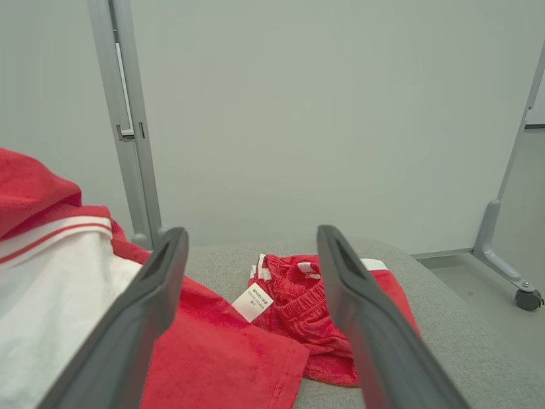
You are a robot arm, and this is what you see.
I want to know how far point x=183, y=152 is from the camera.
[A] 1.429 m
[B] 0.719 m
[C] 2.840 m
[B]
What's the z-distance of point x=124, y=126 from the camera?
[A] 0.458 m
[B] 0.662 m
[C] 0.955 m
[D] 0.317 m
[B]
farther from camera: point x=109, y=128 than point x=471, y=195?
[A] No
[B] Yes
[A]
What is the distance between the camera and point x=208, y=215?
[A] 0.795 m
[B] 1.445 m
[A]
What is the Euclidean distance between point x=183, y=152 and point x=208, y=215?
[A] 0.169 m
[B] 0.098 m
[A]
